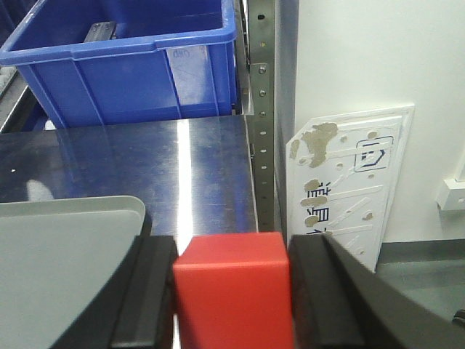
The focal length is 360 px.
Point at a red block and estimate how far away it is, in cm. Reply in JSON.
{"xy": [231, 273], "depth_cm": 9.8}
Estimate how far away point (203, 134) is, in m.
0.55
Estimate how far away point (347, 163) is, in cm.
91.1
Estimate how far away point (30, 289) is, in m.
0.35
